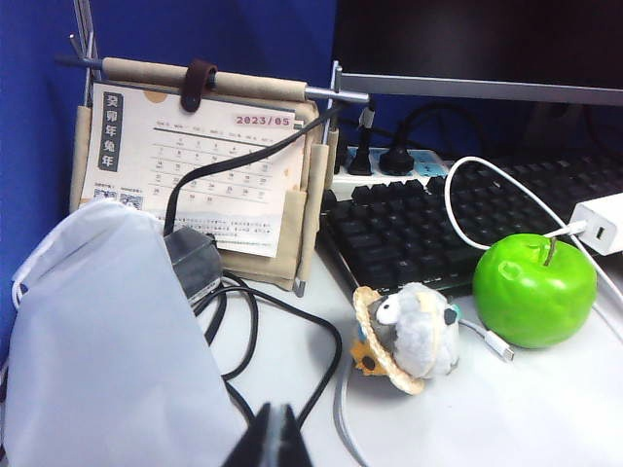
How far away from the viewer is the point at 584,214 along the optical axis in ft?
1.280

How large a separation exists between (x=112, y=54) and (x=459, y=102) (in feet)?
1.349

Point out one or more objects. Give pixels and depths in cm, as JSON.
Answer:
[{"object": "grey cloth bag", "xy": [96, 341], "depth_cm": 24.2}]

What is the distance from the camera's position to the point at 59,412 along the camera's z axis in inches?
8.54

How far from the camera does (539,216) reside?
16.55 inches

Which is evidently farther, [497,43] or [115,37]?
[115,37]

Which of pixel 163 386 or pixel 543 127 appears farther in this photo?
pixel 543 127

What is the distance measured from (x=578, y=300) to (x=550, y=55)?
0.236 m

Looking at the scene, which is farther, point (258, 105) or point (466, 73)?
point (466, 73)

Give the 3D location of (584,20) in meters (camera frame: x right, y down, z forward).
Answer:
(0.234, -0.189, 0.391)

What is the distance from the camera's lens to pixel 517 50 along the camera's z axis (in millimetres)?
397

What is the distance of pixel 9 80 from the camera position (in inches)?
11.06

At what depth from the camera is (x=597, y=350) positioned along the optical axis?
337 millimetres

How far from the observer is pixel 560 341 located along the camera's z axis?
31.4 cm

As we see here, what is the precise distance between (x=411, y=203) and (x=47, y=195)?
12.00 inches

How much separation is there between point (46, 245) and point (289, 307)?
0.173m

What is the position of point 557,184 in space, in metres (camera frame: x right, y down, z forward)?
(0.252, -0.054, 0.472)

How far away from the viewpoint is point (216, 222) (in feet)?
1.141
